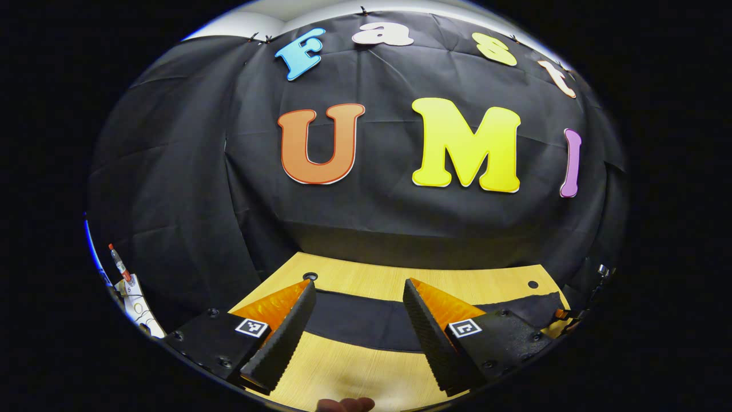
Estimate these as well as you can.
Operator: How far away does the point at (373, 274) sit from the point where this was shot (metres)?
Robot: 0.61 metres
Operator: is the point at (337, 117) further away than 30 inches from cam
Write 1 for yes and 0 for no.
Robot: 0
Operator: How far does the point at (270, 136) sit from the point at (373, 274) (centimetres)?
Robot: 69 centimetres
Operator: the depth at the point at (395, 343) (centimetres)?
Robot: 35 centimetres
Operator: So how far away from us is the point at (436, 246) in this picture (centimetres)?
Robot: 55 centimetres
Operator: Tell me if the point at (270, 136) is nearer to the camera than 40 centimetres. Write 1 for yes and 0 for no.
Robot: 0
